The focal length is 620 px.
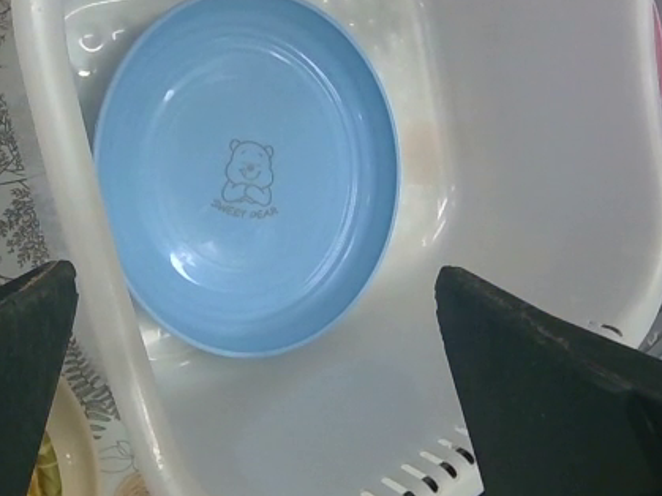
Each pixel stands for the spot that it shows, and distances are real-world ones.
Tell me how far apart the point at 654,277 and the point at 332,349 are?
189 millimetres

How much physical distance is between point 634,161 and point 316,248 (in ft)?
0.638

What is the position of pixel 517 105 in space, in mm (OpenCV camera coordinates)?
(121, -94, 414)

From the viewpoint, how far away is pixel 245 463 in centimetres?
28.2

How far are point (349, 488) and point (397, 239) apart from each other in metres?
0.206

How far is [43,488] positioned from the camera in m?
0.266

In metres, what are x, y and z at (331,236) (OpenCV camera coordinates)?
(-0.001, -0.008, 0.386)

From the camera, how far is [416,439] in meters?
0.300

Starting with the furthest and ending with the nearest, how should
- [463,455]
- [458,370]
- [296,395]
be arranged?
[296,395] > [463,455] > [458,370]

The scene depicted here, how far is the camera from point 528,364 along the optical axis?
0.106 m

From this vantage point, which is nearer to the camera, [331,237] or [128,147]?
[128,147]

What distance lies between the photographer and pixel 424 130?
44.6 centimetres

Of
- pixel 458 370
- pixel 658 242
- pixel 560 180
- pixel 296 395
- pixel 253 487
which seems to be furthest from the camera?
pixel 560 180

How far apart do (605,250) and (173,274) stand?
0.257 meters

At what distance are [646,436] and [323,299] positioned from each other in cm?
30.6

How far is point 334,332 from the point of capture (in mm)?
404

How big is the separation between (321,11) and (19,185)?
188 millimetres

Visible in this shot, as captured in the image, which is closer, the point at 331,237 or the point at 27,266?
the point at 27,266

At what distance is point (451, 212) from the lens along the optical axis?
0.465 m

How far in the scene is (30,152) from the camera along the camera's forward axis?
0.911ft

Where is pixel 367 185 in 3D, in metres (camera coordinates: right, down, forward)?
(0.022, -0.039, 0.393)

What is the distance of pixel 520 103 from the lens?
412 millimetres

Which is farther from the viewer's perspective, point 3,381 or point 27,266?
point 27,266
